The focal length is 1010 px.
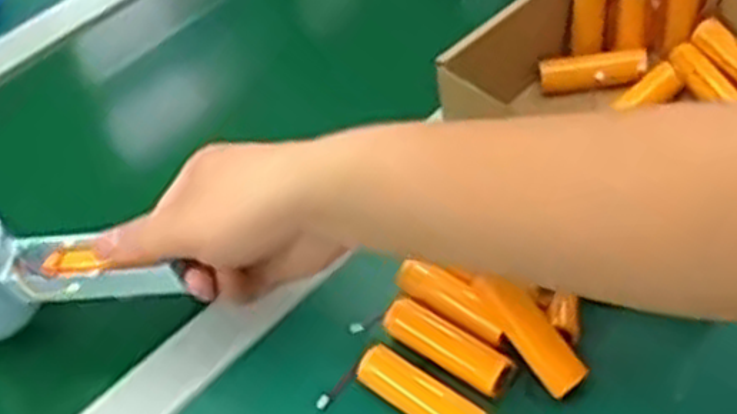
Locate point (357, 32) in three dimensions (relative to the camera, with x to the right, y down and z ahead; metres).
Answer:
(-0.011, -0.187, 1.066)

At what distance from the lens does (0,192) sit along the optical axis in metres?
1.099

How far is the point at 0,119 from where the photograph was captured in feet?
3.511

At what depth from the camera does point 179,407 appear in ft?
1.778

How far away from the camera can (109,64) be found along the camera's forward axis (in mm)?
1071

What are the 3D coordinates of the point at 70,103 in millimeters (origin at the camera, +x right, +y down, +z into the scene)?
(-313, -111, 1083)

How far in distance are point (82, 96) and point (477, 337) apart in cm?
68.1

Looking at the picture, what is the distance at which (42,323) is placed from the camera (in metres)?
0.620

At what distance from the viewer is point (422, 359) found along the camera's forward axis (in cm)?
53.7

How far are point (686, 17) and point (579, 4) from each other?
0.074 metres

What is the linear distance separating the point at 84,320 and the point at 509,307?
262mm

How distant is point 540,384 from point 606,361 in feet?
0.116

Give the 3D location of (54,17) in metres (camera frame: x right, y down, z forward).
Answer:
(-0.271, -0.165, 0.883)

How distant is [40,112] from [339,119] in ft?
1.025

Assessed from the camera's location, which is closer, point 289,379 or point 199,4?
point 289,379

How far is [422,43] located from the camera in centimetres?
106.8

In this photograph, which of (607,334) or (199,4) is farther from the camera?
(199,4)

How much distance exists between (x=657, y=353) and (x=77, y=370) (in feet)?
1.126

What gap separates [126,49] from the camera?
3.493ft

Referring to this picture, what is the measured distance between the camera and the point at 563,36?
0.653 metres
